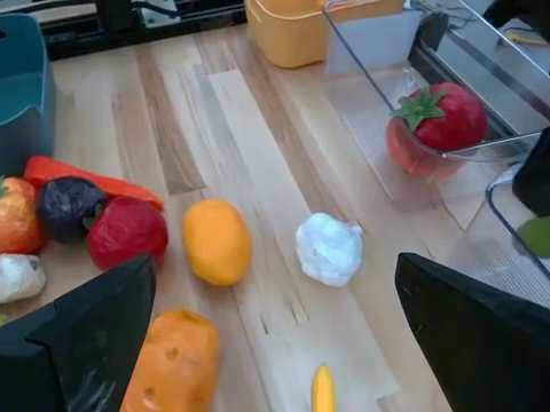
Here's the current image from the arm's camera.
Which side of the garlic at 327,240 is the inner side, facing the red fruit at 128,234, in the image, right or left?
left

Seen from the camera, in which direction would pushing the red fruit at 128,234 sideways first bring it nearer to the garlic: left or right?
right

